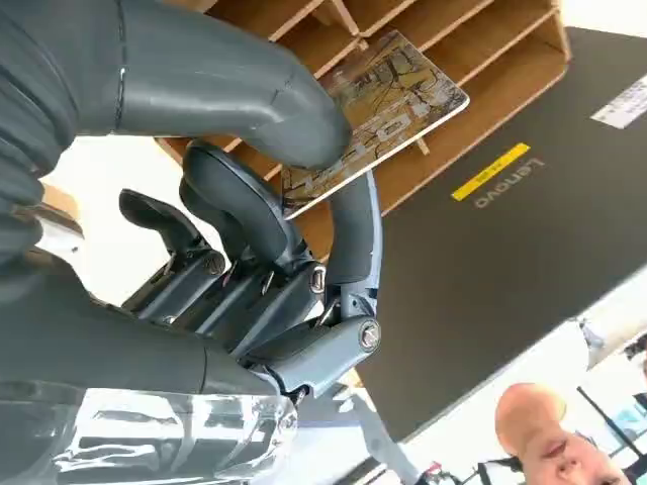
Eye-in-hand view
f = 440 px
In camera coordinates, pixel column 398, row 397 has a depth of 27.2cm.
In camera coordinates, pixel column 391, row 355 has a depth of 29.5cm.
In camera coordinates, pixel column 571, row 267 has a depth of 26.6cm.
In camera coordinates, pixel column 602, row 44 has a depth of 37.5cm.
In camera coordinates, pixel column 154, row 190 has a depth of 32.2cm.
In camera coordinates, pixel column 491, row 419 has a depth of 81.9cm.
